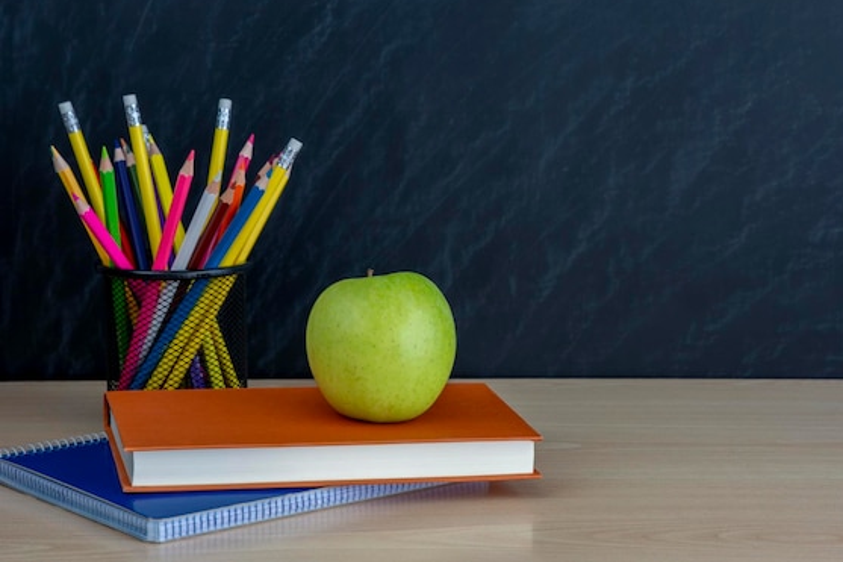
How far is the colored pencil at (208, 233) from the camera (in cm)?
135.6
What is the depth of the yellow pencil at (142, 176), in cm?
134.9
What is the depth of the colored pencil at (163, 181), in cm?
136.7
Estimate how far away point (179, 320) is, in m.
1.33
